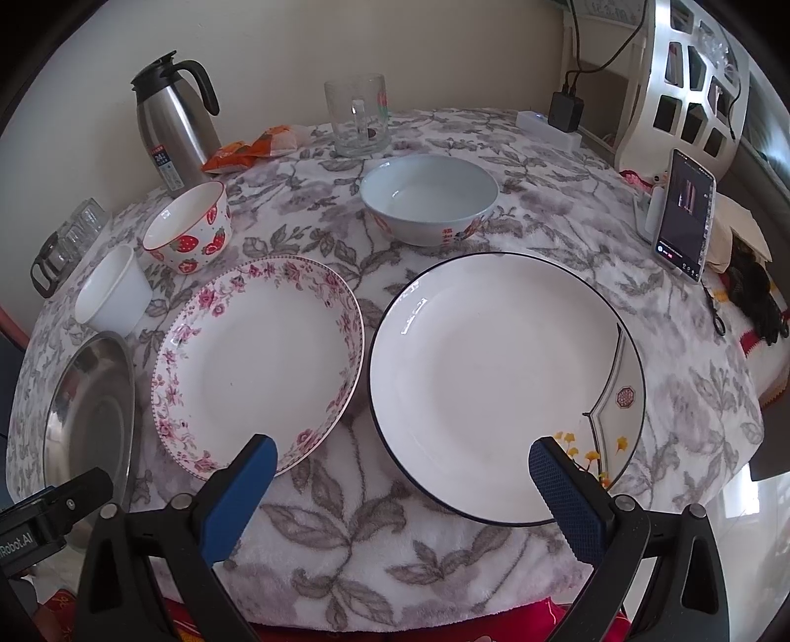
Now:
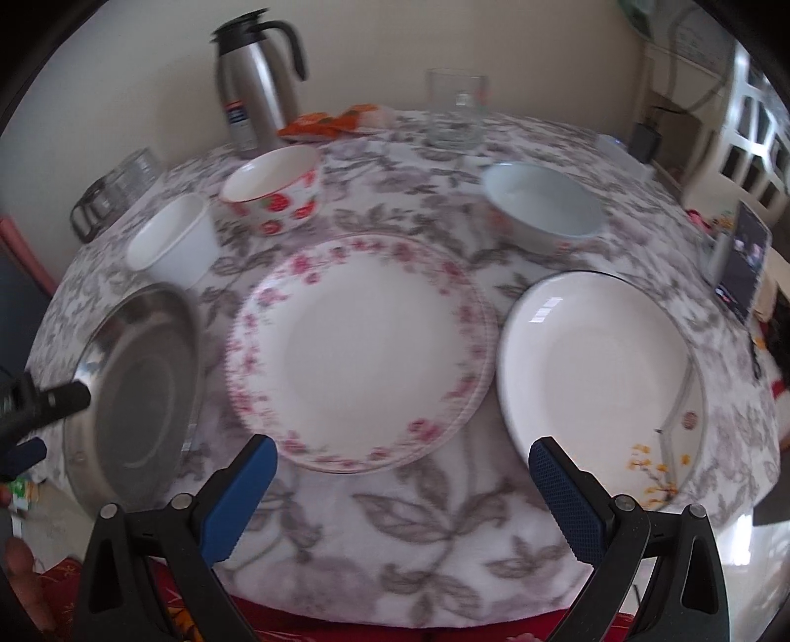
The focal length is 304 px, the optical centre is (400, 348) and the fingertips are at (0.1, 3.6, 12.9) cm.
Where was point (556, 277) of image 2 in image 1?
[438, 267]
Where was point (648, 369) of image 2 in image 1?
[571, 348]
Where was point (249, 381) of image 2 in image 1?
[170, 411]
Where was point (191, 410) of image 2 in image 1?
[130, 442]
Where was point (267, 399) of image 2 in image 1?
[185, 425]
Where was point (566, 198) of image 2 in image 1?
[457, 183]
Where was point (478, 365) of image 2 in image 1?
[353, 371]
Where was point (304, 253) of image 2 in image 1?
[209, 287]
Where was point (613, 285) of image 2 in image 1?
[512, 263]
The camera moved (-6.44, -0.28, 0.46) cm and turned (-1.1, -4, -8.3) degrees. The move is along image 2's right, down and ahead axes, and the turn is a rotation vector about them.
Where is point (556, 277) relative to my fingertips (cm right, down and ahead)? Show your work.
Same point in image 1: (438, 267)
Lens distortion: too large to triangulate
Depth by eye ≈ 19.7 cm
Right of the camera ≈ 11.3 cm
Down from the camera ≈ -5.2 cm
From the fingertips = (right, down, depth) − fingertips = (11.3, -5.2, 19.7) − (0.1, 3.6, 12.9) = (11.2, -8.8, 6.8) cm
Between the fingers? no
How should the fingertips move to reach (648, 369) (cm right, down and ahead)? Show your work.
Same point in image 1: (571, 348)
Lens distortion: too large to triangulate
Depth by eye ≈ 18.7 cm
Right of the camera ≈ 20.3 cm
Down from the camera ≈ 1.7 cm
From the fingertips = (right, down, depth) − fingertips = (20.3, 1.7, 18.7) − (0.1, 3.6, 12.9) = (20.2, -1.9, 5.8) cm
Between the fingers? no
